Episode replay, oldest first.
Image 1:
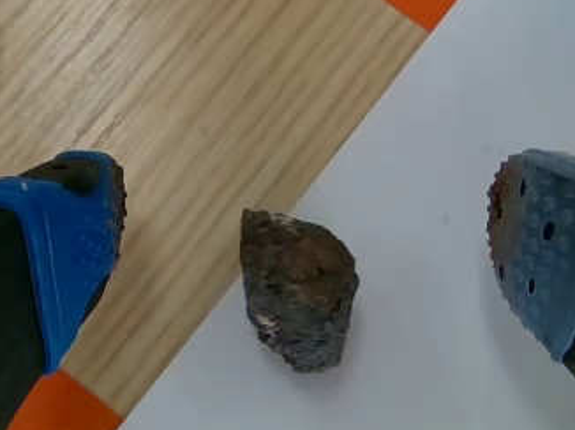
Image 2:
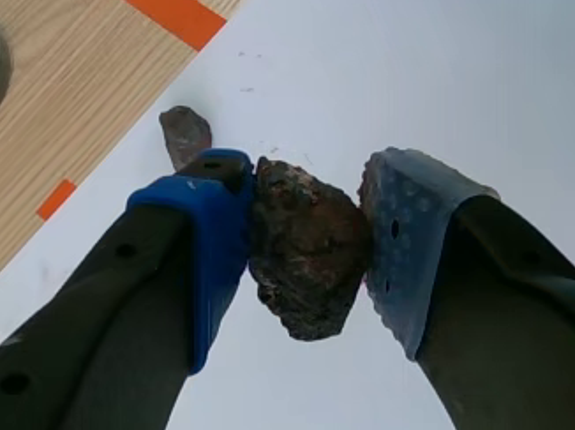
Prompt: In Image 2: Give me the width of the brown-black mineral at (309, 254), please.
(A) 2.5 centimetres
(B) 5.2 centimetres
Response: A

